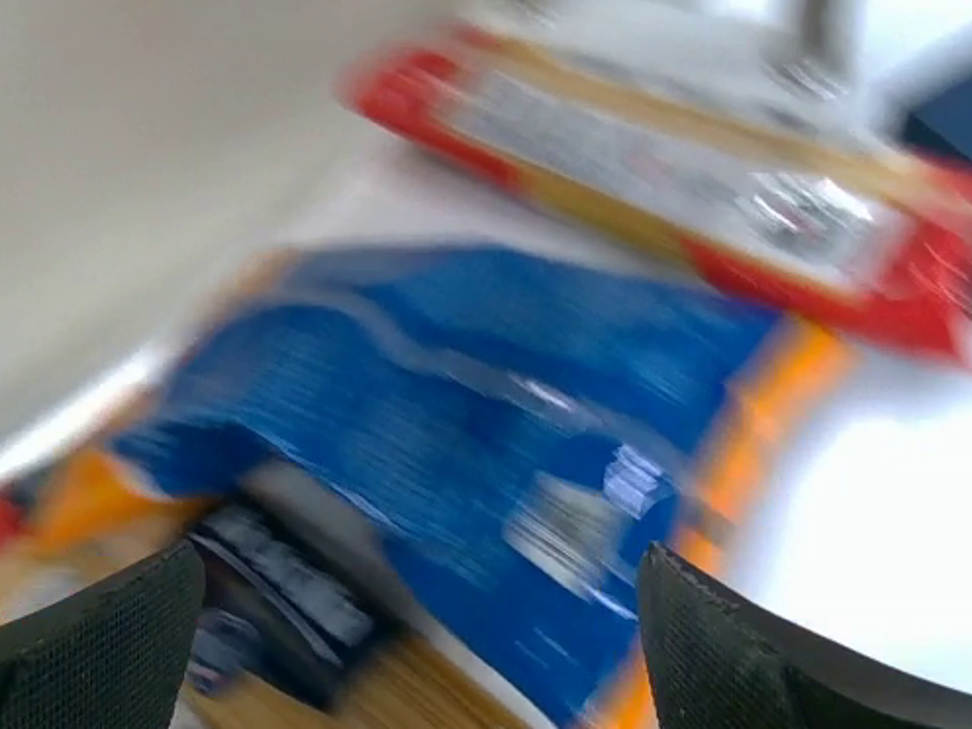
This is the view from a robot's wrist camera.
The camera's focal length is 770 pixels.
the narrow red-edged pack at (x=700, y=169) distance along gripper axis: 19.3cm
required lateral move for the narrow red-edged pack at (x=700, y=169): Right
